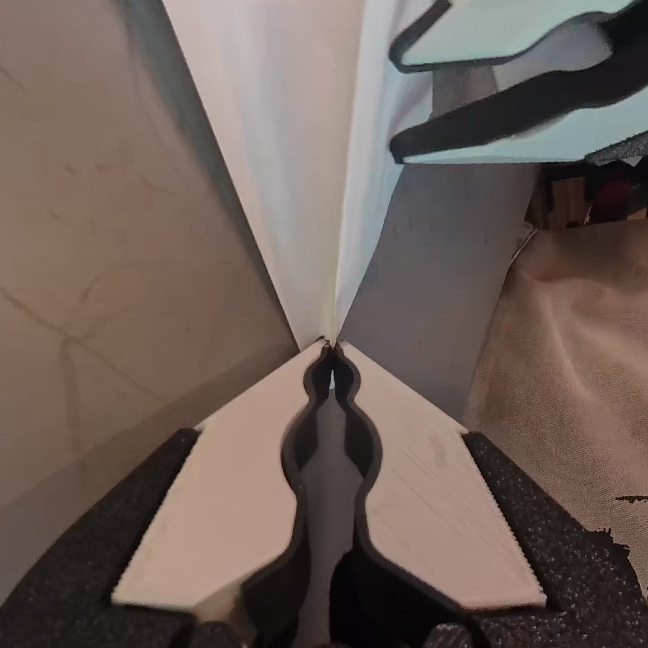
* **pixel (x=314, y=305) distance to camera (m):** 0.142
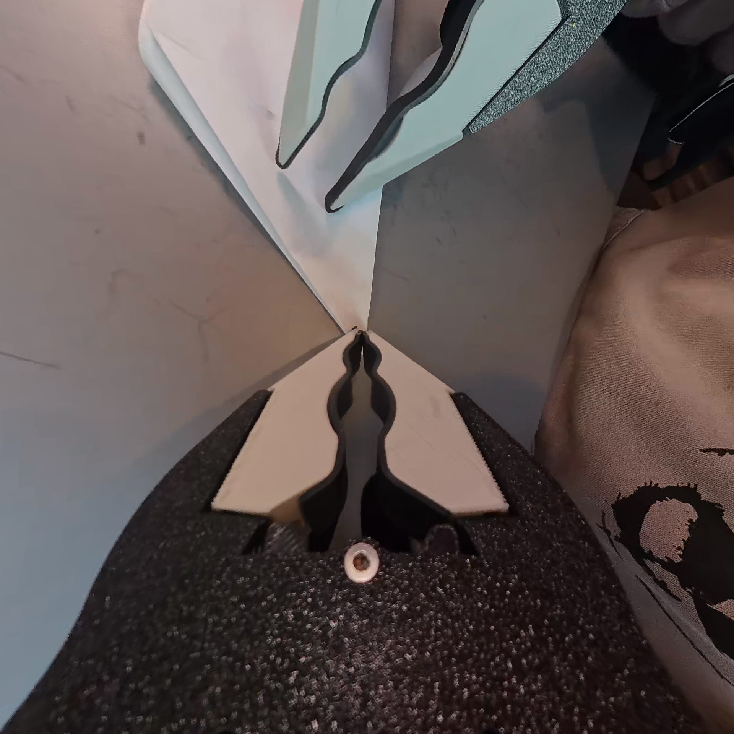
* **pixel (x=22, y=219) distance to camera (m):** 0.106
